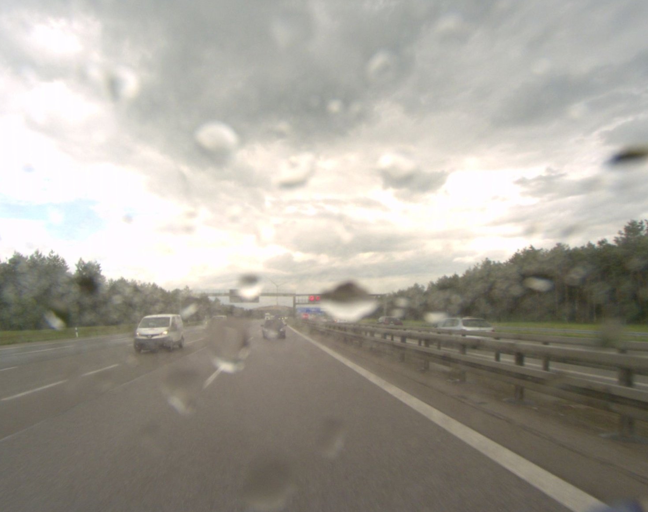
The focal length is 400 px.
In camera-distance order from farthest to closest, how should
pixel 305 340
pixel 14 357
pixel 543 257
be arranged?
1. pixel 543 257
2. pixel 305 340
3. pixel 14 357

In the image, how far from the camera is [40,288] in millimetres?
53750

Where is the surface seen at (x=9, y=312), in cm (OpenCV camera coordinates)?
(-4056, 697, 4554)

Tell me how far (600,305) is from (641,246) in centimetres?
2393

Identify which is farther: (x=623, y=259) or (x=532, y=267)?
(x=532, y=267)

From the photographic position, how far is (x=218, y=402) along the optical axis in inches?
287

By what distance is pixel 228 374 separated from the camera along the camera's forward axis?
1087 centimetres

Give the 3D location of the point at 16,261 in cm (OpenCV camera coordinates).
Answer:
(-4967, 67, 5820)

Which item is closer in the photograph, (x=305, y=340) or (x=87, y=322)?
(x=305, y=340)

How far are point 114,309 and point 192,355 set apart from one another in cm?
5780

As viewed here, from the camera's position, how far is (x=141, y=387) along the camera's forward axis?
28.9 feet

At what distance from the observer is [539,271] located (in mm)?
79003

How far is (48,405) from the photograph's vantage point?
6960 mm

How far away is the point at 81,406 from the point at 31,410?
91 cm

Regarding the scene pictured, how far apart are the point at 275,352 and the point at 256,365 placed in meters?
4.73

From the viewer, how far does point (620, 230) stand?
210 ft

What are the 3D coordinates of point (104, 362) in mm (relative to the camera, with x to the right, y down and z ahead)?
(-8843, 4193, 14391)

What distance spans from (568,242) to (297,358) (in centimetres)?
7072

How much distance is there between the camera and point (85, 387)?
873cm

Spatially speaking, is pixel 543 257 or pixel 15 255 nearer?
pixel 15 255

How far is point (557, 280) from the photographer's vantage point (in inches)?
2891

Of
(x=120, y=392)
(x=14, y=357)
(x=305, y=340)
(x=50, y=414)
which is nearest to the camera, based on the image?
(x=50, y=414)

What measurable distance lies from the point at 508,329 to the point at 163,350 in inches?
573
